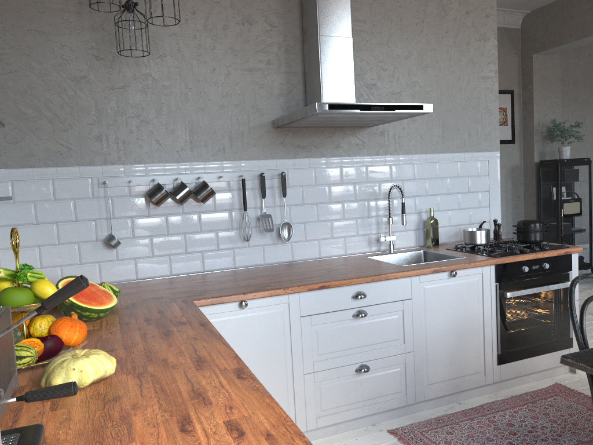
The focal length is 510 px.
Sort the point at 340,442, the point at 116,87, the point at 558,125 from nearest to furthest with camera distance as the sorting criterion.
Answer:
the point at 340,442, the point at 116,87, the point at 558,125

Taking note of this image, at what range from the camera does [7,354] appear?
4.29ft

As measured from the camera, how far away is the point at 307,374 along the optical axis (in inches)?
104

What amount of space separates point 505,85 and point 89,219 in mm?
5403

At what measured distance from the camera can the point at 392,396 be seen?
2850 millimetres

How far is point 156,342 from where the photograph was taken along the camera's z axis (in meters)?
1.74

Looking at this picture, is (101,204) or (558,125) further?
(558,125)

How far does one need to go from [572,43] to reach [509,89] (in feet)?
2.84

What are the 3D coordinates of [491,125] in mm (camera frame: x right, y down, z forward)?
(1325, -744, 3936)

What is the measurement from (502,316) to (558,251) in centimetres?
57

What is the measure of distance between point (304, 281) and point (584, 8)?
16.4ft

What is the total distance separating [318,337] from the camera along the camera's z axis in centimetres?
265

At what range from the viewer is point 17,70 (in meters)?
2.70

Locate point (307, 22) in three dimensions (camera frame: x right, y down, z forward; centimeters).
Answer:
(-7, -124, 318)

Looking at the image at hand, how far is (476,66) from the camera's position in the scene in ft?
12.6

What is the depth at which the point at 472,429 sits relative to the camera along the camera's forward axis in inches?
108

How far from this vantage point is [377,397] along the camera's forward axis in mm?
2807

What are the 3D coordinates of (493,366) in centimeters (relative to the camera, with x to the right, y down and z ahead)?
(106, 87, 311)

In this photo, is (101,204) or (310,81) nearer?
(101,204)

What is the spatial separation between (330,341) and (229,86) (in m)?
1.64

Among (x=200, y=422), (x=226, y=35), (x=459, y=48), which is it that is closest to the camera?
(x=200, y=422)

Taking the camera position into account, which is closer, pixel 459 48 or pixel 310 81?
pixel 310 81

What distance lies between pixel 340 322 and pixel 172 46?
1.86 metres
